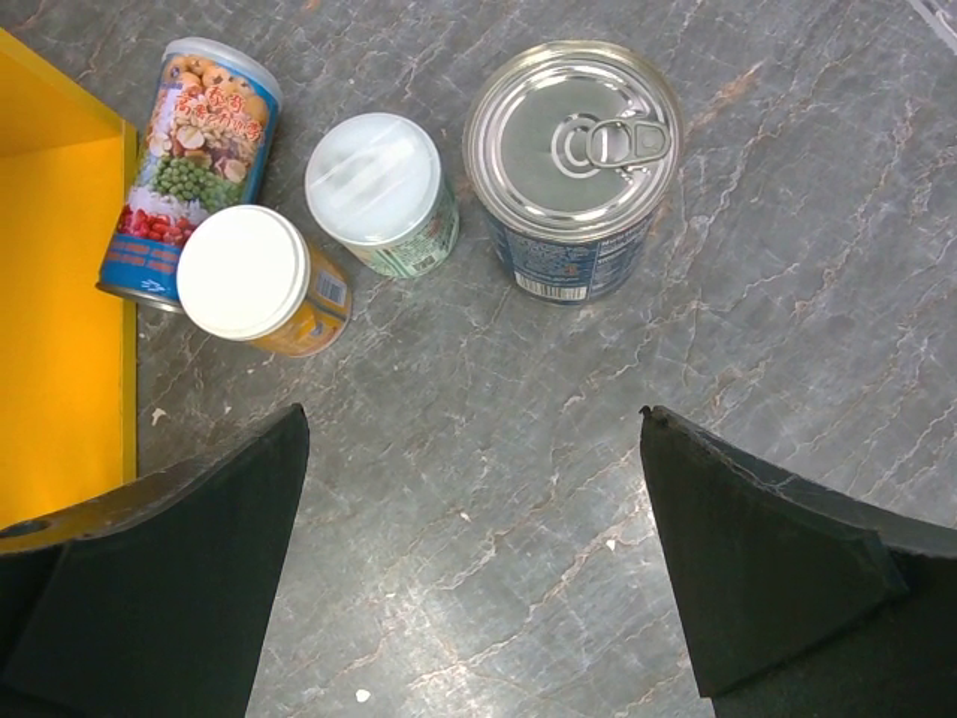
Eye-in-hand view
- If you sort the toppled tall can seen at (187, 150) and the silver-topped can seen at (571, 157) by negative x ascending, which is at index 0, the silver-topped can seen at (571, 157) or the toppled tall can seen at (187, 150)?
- The silver-topped can
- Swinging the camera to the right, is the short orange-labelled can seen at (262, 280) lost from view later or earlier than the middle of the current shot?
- Earlier
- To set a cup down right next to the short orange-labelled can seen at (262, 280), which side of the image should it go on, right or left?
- Left
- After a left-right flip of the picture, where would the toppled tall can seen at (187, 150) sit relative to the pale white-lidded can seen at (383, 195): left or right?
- Right
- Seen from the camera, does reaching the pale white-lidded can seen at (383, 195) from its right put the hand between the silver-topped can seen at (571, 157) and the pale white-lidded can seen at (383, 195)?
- Yes
